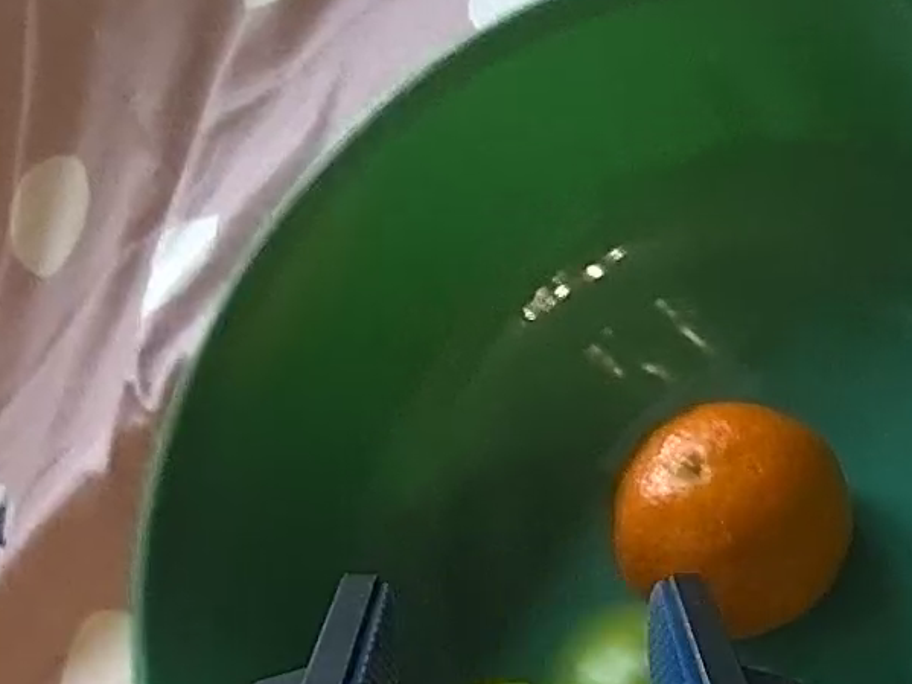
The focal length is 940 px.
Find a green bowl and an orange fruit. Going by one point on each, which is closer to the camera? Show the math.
Green bowl: pixel (795, 183), depth ≈ 21.5 cm
Orange fruit: pixel (736, 492), depth ≈ 16.8 cm
Depths: 16.8 < 21.5
Answer: orange fruit
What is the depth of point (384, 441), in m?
0.252
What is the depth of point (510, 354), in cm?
25.1
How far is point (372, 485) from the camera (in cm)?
25.0
